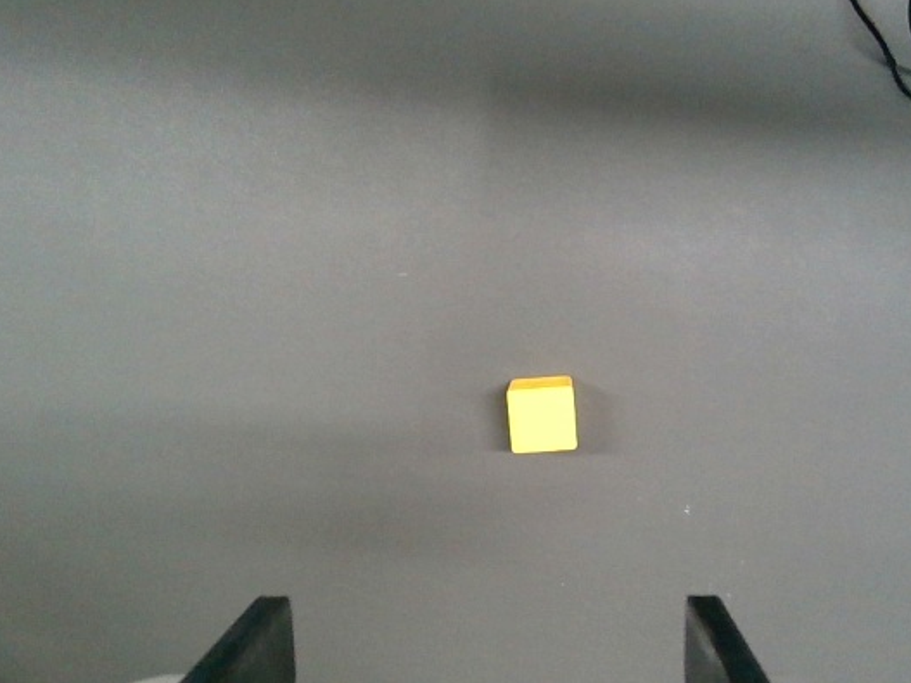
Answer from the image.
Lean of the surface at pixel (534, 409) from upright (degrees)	88
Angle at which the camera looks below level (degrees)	81
